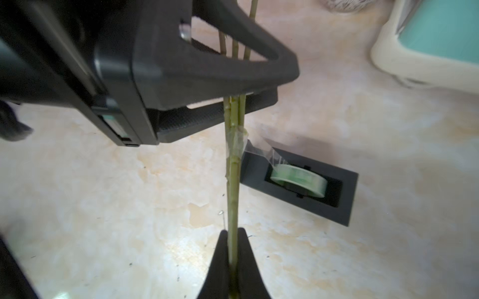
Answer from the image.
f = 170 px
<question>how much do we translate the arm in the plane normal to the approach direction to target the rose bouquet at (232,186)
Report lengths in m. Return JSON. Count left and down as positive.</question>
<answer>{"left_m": 0.001, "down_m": -0.037}</answer>
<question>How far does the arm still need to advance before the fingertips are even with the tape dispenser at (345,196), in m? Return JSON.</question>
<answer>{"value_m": 0.046}</answer>
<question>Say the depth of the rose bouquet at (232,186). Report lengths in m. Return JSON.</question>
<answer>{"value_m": 0.077}</answer>
